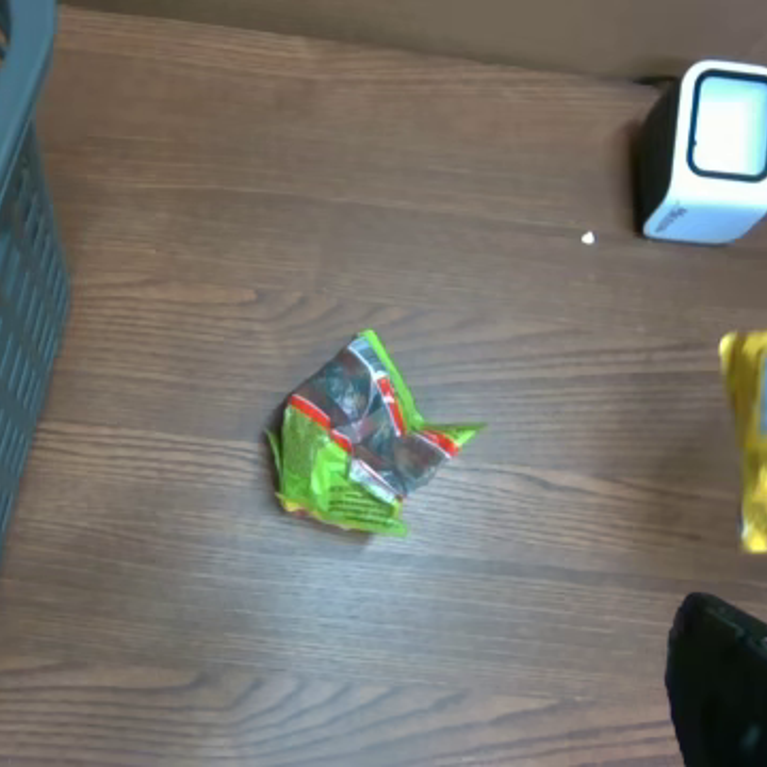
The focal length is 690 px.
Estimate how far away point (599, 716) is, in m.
0.485
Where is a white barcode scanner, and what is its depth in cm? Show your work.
Pixel: (710, 139)
Opposite edges: (699, 241), (717, 61)
Size in the image = √((717 − 699)² + (241 − 61)²) = 181 px
Physical size ≈ 14.1 cm
Depth = focal length × physical size ÷ size in the image = 690 × 14.1 ÷ 181 = 53.8 cm
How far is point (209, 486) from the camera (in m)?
0.508
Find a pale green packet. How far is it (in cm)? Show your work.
Pixel: (361, 448)
Opposite edges: (296, 392), (410, 491)
Size in the image = √((410 − 296)² + (491 − 392)²) = 151 px
Physical size ≈ 10.8 cm
Depth = focal length × physical size ÷ size in the image = 690 × 10.8 ÷ 151 = 49.4 cm
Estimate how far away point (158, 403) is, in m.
0.522
